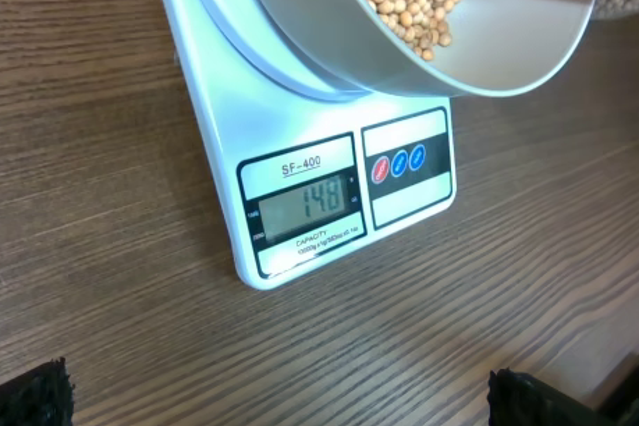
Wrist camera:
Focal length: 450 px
Operator: Tell me whether the jaws would still fall short of the bowl @ (500,63) once pushed 7.8 cm along their axis.
Robot: Yes.
Operator: Tell me whether the jaws would still fall short of the lit scale display @ (305,203) once pushed 6 cm along their axis.
Robot: Yes.
Operator: Is the bowl @ (500,63) to the gripper's left or to its right?
Robot: Right.
